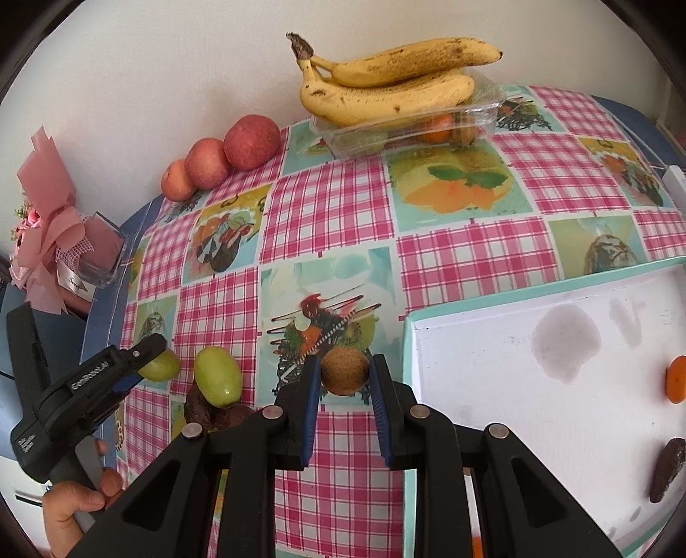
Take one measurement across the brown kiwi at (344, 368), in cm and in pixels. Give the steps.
Physical size ~ 2.4 cm
Endpoints: (343, 346), (346, 395)
Size in pixels = sqrt((346 - 343)**2 + (395 - 346)**2) = 49 px
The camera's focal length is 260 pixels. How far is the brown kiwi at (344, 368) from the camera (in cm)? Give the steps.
Distance from the camera = focal length * physical size / size in pixels = 260 * 2.4 / 49 = 12.7 cm
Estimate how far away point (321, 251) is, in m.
0.209
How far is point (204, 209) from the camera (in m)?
0.307
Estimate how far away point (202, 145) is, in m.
0.281
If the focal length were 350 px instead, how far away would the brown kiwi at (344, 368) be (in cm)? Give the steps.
Distance from the camera = focal length * physical size / size in pixels = 350 * 2.4 / 49 = 17.1 cm
